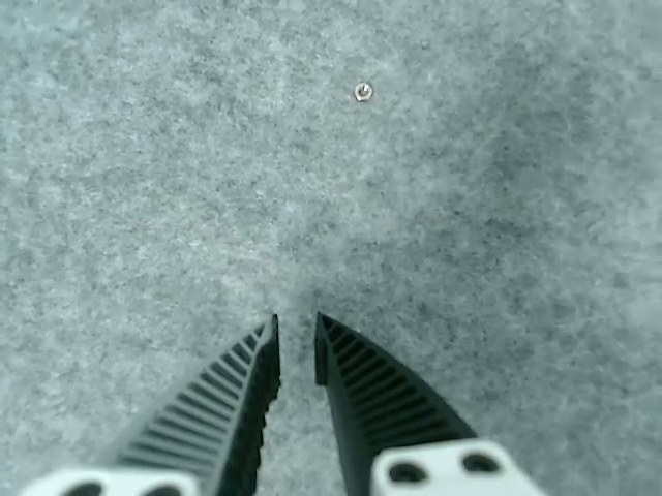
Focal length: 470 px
Which one is closer up, the spot at [438, 455] or the spot at [349, 197]? Use a full sentence.
Depth-wise, of the spot at [438, 455] and the spot at [349, 197], the nearer is the spot at [438, 455].
Which one is closer up, the spot at [258, 298] or the spot at [173, 432]? Use a full sentence.
Depth-wise, of the spot at [258, 298] and the spot at [173, 432], the nearer is the spot at [173, 432].
What is the distance between the camera and the spot at [358, 21] (cm)? Use a full sentence.
In camera coordinates, the spot at [358, 21] has a depth of 14.7 centimeters.
